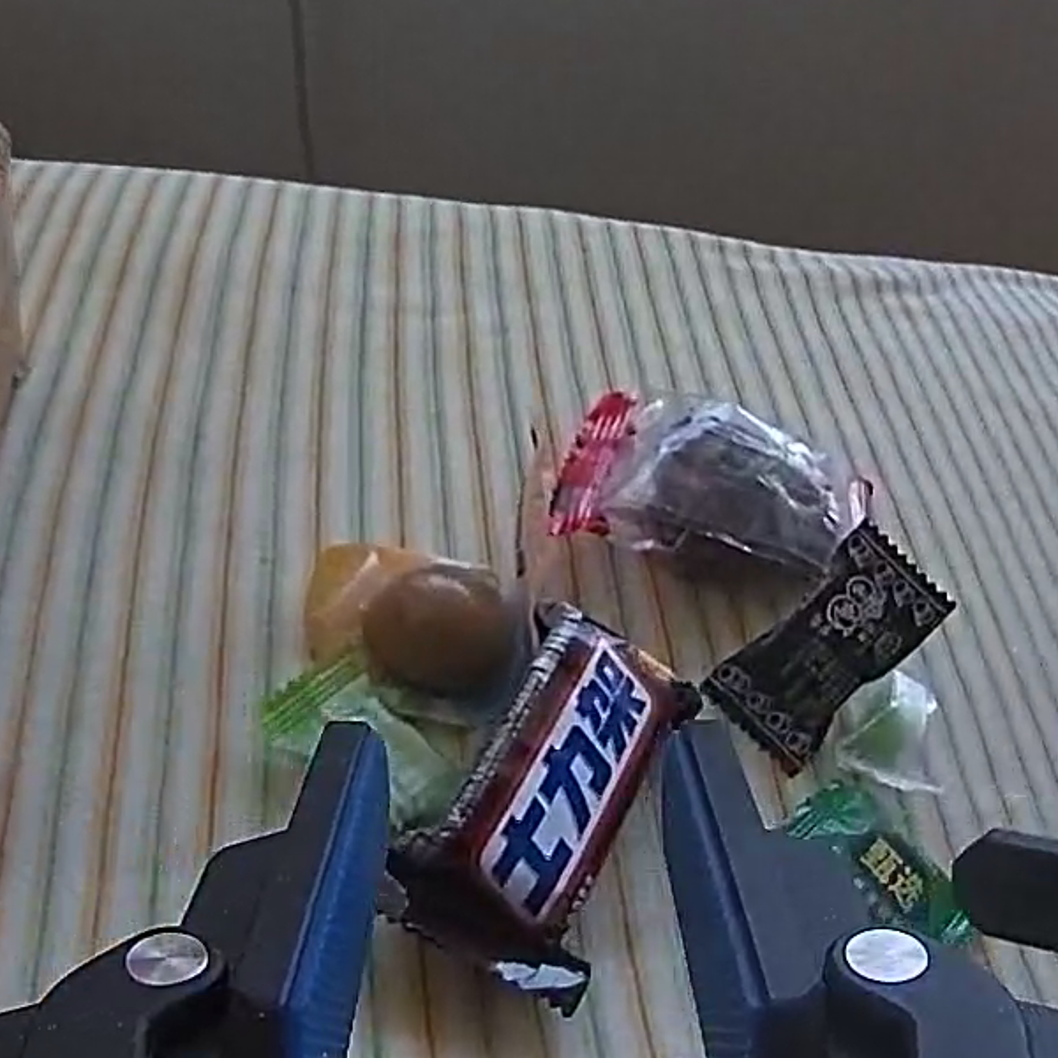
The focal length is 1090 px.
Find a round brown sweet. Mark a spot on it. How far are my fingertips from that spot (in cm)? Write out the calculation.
Where the fingertips would meet: at (524, 758), depth: about 13.1 cm
Round brown sweet: at (434, 626), depth: about 20.4 cm
Ahead = object depth - fingertip depth = 20.4 - 13.1 = 7.3 cm
Right of the fingertips: about -1.7 cm
Down from the fingertips: about -0.6 cm
Total distance = sqrt(ahead^2 + right^2 + down^2) = sqrt(7.3^2 + (-1.7)^2 + (-0.6)^2) = 7.5 cm
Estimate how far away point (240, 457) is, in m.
0.238
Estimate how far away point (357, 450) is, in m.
0.248
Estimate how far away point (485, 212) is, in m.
0.329
